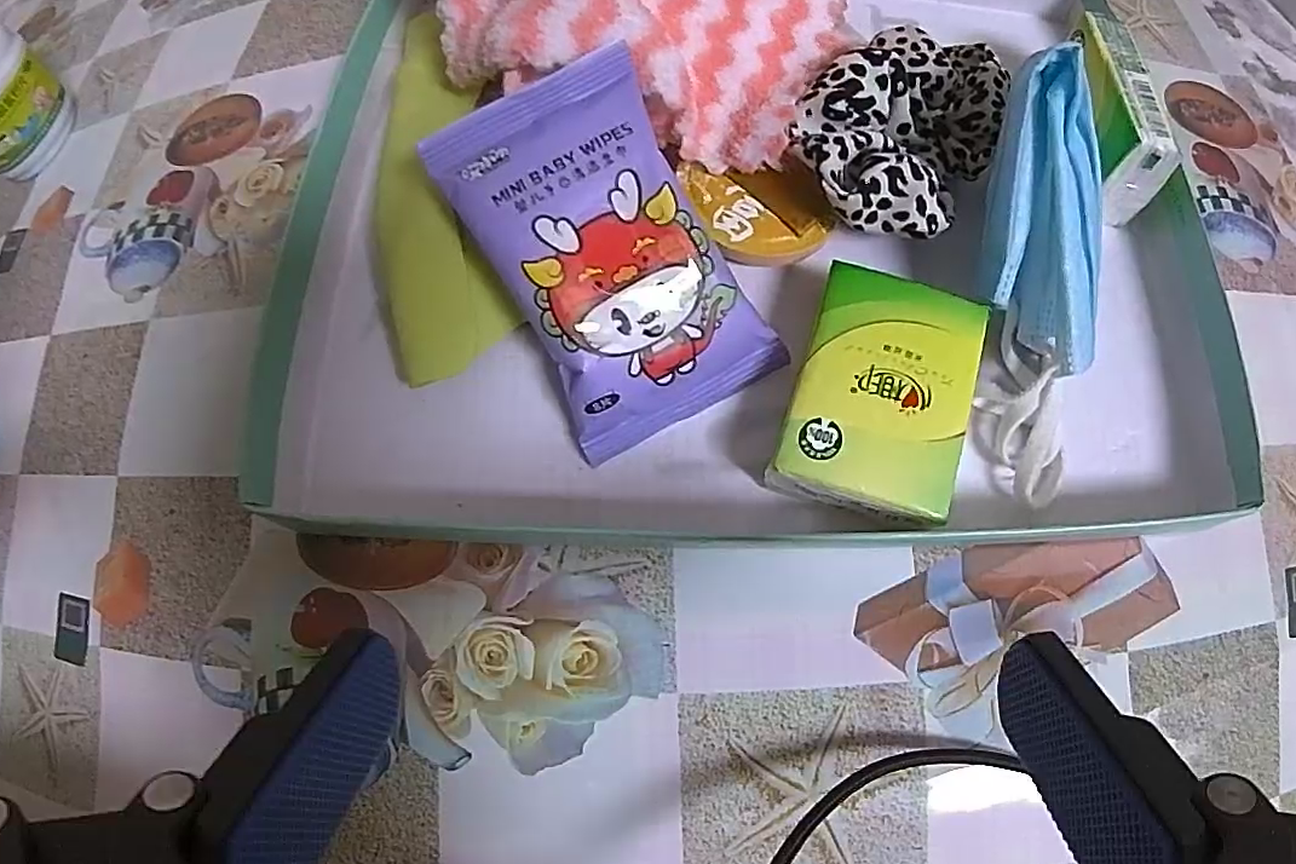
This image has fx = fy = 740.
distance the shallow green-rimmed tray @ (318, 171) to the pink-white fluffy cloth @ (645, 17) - 121 mm
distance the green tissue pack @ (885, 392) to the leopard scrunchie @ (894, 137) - 86 mm
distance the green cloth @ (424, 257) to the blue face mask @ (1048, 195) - 177 mm
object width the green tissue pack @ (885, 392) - 46 mm
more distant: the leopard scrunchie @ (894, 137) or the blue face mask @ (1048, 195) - The leopard scrunchie
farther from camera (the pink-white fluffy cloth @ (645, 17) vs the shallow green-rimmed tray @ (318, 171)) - The shallow green-rimmed tray
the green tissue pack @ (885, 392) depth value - 187 mm
